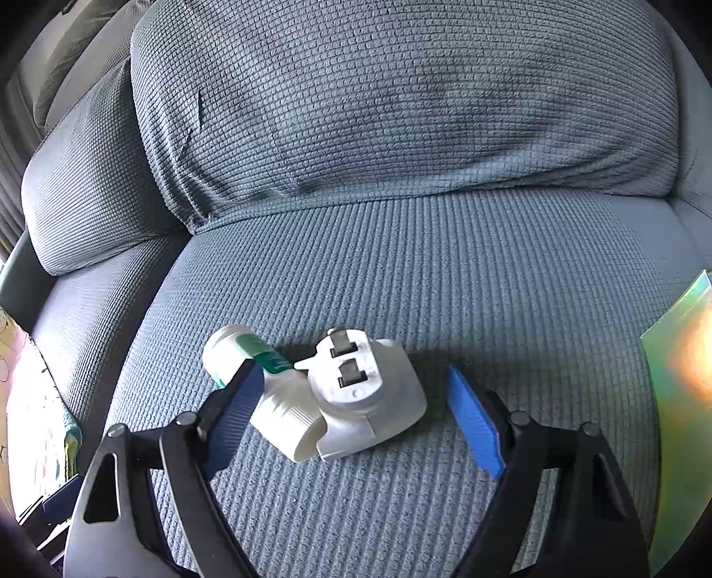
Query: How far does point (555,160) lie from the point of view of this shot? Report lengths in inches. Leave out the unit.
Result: 6.4
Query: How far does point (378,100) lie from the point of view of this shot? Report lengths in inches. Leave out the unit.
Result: 6.5
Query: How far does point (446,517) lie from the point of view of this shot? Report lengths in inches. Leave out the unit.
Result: 3.5
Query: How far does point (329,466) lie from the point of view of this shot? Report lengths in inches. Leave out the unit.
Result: 4.7
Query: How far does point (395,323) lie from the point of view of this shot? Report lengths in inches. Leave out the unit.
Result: 6.4
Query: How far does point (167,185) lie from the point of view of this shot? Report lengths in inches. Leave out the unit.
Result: 10.3
